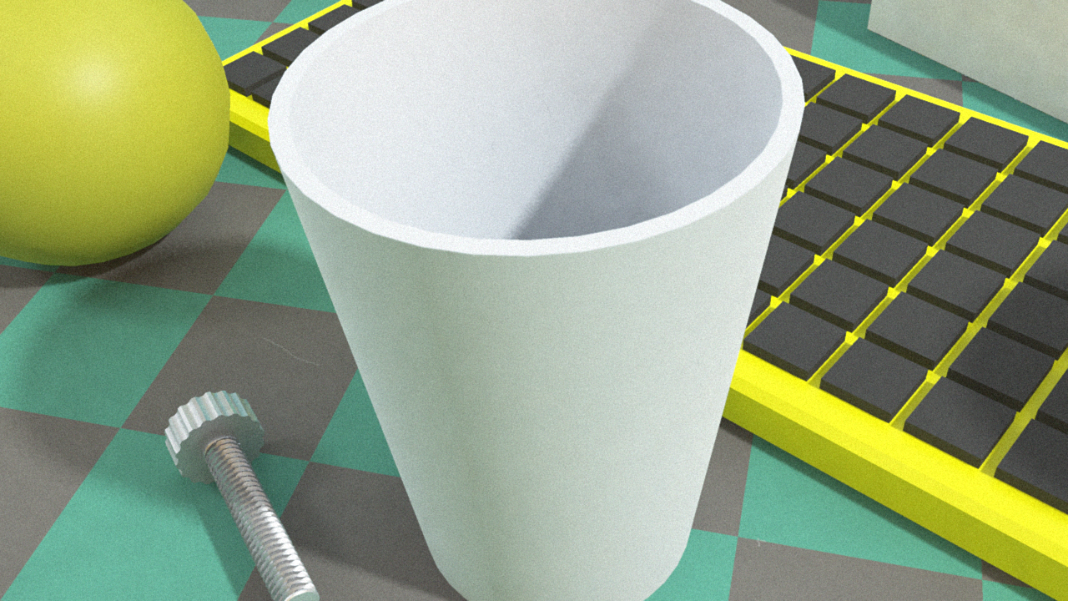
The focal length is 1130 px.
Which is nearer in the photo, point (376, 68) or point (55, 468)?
point (376, 68)

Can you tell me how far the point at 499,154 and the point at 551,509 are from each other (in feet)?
0.226

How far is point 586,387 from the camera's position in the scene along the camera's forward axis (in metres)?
0.159

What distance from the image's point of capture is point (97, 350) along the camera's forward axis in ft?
0.912

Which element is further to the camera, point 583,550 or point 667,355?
point 583,550

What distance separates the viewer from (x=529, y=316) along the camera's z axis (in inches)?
5.79

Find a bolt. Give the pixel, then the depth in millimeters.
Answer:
[224, 457], 233 millimeters

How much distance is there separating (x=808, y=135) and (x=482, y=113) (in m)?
0.126

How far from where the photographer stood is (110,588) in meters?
0.225

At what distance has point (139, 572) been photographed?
0.748 feet

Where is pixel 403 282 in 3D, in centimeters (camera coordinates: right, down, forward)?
(-1.7, -0.2, 14.8)

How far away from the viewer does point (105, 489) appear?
245mm

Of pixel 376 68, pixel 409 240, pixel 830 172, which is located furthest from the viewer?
pixel 830 172

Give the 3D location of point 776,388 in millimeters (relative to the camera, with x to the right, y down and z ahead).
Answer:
(51, 19, 238)

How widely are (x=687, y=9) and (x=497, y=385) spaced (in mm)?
73

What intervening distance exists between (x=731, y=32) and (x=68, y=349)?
0.604 feet

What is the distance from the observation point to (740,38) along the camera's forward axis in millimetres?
179

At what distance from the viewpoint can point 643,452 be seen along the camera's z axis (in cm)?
17.7
